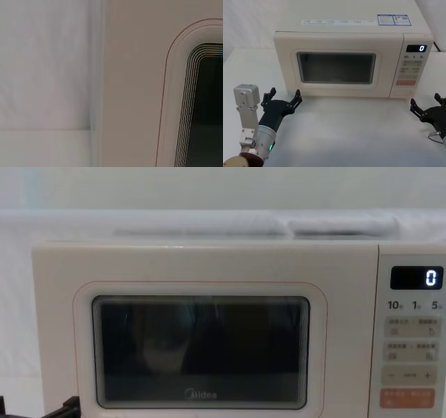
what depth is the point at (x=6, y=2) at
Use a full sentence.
The picture puts the point at (x=6, y=2) at a depth of 47.9 cm.

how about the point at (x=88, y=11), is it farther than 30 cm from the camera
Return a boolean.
True

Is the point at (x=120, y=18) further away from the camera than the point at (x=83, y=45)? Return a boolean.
False

